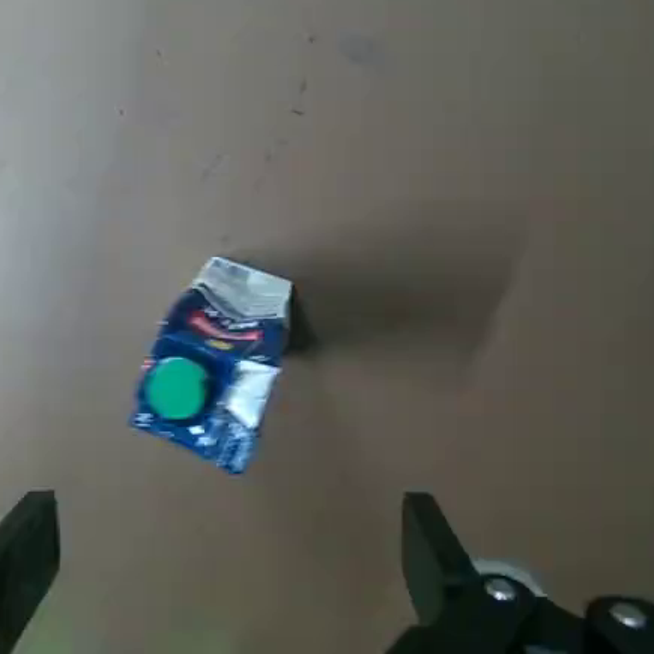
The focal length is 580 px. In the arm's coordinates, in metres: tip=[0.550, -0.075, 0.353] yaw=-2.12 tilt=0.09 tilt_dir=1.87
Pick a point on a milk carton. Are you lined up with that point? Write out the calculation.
Milk carton: at (212, 381)
Going straight down, the gripper lands at: (277, 310)
Gap right in the picture ≈ -0.031 m
Gap up in the picture ≈ -0.022 m
Picture right, in the arm's axes = (cos(yaw), sin(yaw)) = (cos(-2.12), sin(-2.12)) = (-0.522, -0.853)
Picture up, in the arm's axes = (-sin(yaw), cos(yaw)) = (0.853, -0.522)
Move = gap right × picture right + gap up × picture up = -0.031 × (-0.522, -0.853) + (-0.022) × (0.853, -0.522) = (-0.003, 0.038) m
Goal = tip + move = (0.550, -0.075) + (-0.003, 0.038) = (0.547, -0.037) m
Distance to move = √((-0.003)² + 0.038²) = 0.038 m
Lined up (within 0.02 m)? 0.038 ≥ 0.02, so no
